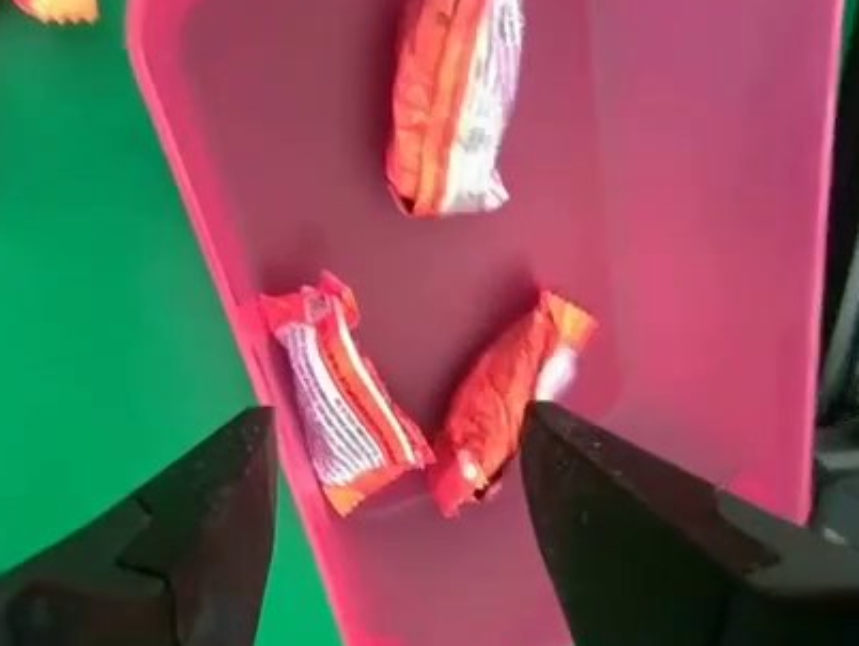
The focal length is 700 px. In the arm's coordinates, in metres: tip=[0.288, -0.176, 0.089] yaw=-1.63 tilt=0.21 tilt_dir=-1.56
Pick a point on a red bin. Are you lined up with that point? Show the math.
Red bin: at (695, 202)
Spot straight below the gripper: (313, 313)
Offset right in the picture ≈ 0.100 m
Offset up in the picture ≈ 0.026 m
Picture right, in the arm's axes = (cos(yaw), sin(yaw)) = (cos(-1.63), sin(-1.63)) = (-0.059, -0.998)
Picture up, in the arm's axes = (-sin(yaw), cos(yaw)) = (0.998, -0.059)
Move = offset right × picture right + offset up × picture up = 0.100 × (-0.059, -0.998) + 0.026 × (0.998, -0.059) = (0.020, -0.101) m
Target = tip + move = (0.288, -0.176) + (0.020, -0.101) = (0.308, -0.277) m
Length of the move = √(0.020² + (-0.101)²) = 0.103 m
Lined up (within 0.02 m)? 0.103 ≥ 0.02, so no
